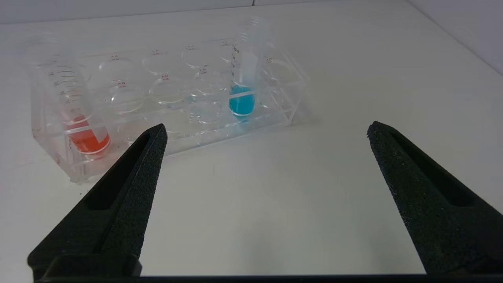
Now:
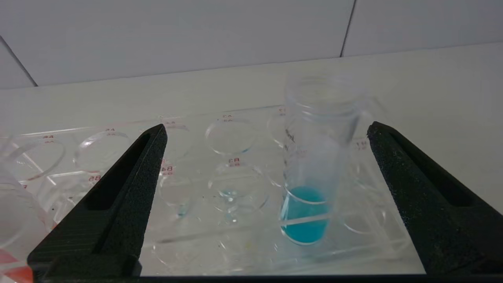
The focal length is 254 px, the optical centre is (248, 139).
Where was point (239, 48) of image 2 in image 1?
out of view
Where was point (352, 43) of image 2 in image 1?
out of view
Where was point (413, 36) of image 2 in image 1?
out of view
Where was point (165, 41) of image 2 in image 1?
out of view
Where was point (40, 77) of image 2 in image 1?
out of view
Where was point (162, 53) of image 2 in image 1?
out of view
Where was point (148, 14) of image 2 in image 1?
out of view
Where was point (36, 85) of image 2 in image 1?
out of view
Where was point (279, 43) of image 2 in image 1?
out of view
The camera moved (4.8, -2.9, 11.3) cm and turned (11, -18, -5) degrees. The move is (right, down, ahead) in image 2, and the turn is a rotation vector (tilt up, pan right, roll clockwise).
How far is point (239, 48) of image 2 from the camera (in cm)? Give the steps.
In image 1: out of view, so can't triangulate
Depth ≈ 33.0 cm
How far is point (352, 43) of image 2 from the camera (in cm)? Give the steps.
In image 1: out of view, so can't triangulate
Depth ≈ 35.3 cm
